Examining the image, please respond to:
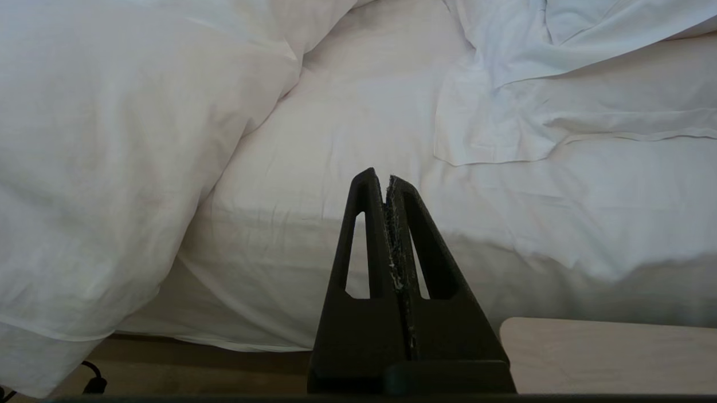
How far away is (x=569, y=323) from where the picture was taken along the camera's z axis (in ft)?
1.053

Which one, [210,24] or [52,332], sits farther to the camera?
[210,24]

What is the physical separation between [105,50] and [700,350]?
582 millimetres

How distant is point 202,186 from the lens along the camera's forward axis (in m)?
0.343

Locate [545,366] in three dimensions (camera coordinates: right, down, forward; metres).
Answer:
(0.153, 0.135, 0.297)

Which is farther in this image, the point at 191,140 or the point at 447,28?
the point at 447,28

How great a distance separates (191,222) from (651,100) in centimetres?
47.8

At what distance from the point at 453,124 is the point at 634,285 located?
0.763 feet

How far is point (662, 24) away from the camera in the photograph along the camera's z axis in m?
0.335

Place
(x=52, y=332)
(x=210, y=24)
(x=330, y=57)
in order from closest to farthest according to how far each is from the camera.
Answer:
1. (x=52, y=332)
2. (x=210, y=24)
3. (x=330, y=57)

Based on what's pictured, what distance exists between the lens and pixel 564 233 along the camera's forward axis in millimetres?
343

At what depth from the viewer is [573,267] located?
1.110 feet

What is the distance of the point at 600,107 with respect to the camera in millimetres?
371

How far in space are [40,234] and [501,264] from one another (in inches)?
15.04

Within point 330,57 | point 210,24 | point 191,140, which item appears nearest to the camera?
point 191,140

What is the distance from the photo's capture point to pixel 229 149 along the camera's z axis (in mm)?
367

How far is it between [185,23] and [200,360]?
27.11 inches

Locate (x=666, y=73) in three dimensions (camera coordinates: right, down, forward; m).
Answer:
(0.303, -0.126, 0.358)

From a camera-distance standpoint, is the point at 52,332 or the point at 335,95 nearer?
the point at 52,332

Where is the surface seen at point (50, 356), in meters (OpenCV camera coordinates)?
(-0.235, 0.119, 0.277)

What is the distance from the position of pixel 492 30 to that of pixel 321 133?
0.281m

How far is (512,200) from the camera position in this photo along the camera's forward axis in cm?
35.4

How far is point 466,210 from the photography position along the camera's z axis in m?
0.350
